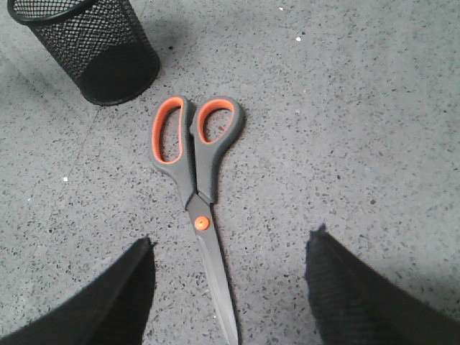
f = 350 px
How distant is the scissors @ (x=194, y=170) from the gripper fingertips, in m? 0.151
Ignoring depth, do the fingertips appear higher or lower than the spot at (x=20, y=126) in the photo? lower
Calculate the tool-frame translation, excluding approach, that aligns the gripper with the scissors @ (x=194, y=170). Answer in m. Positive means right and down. (-0.027, 0.025)
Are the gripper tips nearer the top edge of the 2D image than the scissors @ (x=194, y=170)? no
